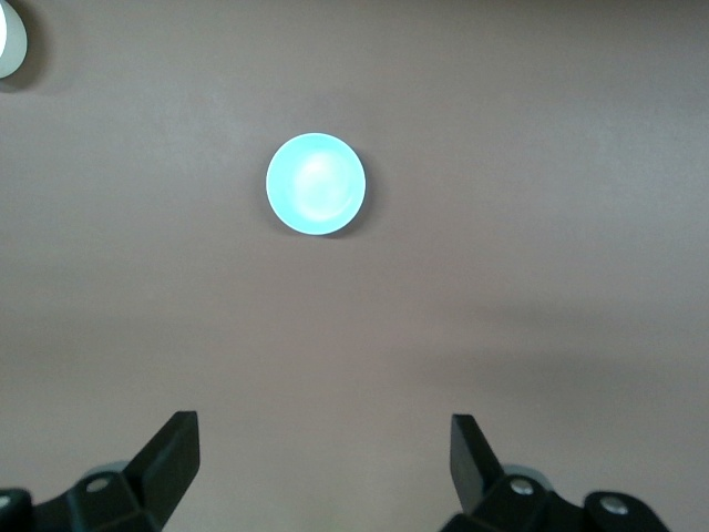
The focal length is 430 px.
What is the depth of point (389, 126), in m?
0.537
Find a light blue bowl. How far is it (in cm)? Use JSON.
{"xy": [316, 185], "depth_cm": 54.7}
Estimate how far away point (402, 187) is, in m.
0.548
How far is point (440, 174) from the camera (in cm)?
54.2
